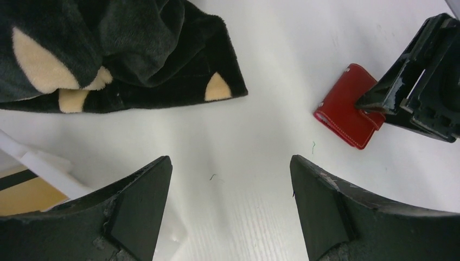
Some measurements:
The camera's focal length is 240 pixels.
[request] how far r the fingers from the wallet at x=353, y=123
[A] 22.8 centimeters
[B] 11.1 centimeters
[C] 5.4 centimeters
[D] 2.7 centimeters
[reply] A
